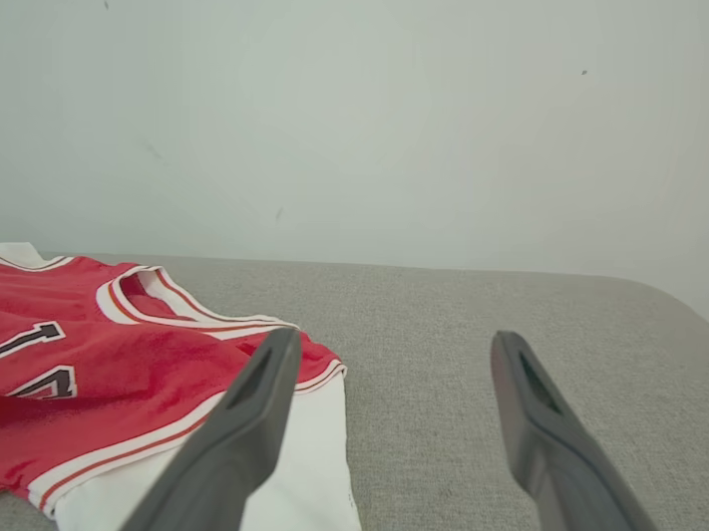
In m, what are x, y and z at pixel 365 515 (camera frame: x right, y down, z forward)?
(0.006, 0.120, 0.234)

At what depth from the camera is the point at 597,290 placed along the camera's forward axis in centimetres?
47.7

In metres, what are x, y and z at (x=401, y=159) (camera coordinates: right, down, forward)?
(0.063, -0.141, 0.650)

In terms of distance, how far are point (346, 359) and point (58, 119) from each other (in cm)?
55.0

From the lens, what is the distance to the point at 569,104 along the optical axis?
60.6 cm

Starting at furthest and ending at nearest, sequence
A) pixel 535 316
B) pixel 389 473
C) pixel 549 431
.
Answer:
pixel 535 316, pixel 389 473, pixel 549 431

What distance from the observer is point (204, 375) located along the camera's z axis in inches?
11.60

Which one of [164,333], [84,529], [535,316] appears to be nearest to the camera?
[84,529]

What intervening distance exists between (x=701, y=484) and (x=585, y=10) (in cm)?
53.6

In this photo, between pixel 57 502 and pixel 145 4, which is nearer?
pixel 57 502

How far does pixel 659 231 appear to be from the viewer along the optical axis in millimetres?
668

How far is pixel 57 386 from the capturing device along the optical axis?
0.26 metres

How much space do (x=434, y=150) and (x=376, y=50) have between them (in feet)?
0.47

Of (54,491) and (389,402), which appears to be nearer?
(54,491)

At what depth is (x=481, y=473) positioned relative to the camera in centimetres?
25.5

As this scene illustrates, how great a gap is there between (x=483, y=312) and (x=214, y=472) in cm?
36.1

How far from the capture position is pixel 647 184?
64.0cm

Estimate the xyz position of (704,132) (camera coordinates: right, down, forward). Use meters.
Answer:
(0.467, -0.179, 0.608)

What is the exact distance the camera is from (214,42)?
0.61 metres

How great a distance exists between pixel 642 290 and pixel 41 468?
1.710 ft

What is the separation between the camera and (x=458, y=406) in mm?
298

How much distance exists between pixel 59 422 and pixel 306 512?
144 millimetres

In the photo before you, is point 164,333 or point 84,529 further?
point 164,333
